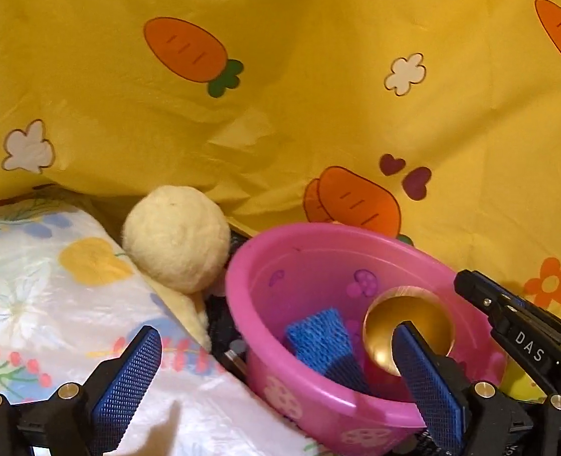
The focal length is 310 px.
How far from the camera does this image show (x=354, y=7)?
0.367 meters

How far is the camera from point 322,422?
0.544 ft

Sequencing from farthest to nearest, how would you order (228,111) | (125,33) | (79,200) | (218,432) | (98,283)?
(228,111) > (79,200) > (125,33) > (98,283) > (218,432)

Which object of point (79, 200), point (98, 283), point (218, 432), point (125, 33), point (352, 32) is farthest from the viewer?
point (352, 32)

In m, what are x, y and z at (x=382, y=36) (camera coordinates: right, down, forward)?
(0.147, -0.280, 0.359)

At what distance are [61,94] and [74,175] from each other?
0.325 feet

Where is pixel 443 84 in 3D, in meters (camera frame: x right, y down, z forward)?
(0.209, -0.189, 0.320)

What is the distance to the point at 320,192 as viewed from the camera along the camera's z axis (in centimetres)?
45.1

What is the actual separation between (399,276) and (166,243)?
0.880 feet

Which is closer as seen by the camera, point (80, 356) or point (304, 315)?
point (80, 356)

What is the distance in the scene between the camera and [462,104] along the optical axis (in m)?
0.316

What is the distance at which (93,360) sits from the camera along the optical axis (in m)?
0.179

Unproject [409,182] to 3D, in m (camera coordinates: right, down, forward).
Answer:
(0.183, -0.067, 0.401)

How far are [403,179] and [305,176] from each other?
0.151 metres

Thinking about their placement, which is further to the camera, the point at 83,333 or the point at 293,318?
the point at 293,318

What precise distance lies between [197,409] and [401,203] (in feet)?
1.239

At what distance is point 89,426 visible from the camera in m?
0.057

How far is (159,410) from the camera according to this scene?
0.546ft

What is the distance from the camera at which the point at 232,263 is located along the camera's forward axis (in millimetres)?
227

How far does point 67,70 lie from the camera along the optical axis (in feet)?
0.782

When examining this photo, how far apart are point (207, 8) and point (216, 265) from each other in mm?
354

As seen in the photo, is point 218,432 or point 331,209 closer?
point 218,432

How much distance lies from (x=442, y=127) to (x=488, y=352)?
0.916 ft
